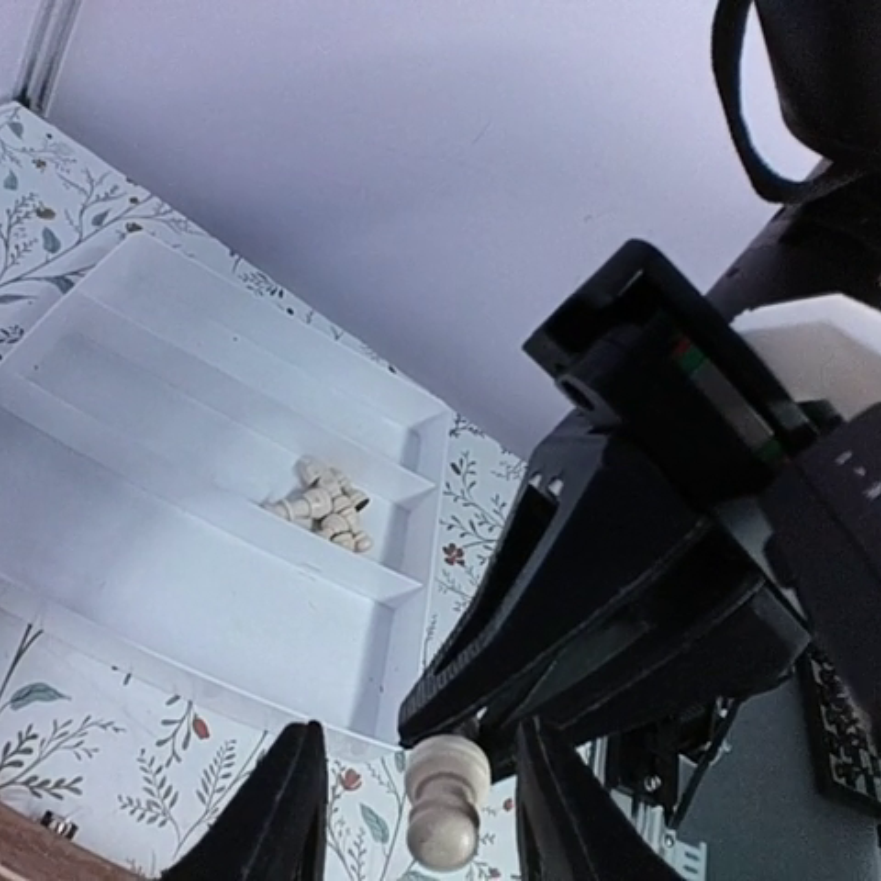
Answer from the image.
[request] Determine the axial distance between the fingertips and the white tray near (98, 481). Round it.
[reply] ~20 centimeters
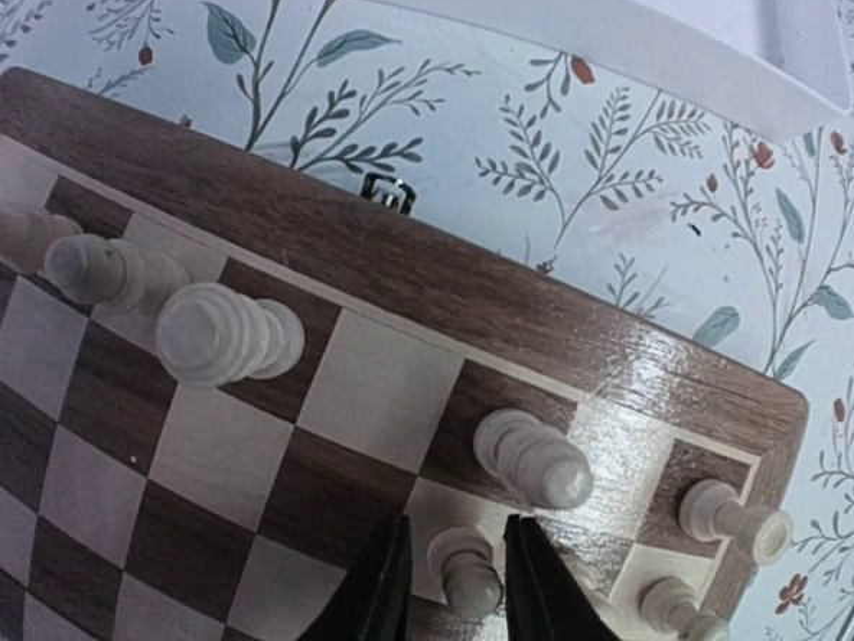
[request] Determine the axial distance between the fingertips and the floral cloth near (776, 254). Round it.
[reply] ~9 centimeters
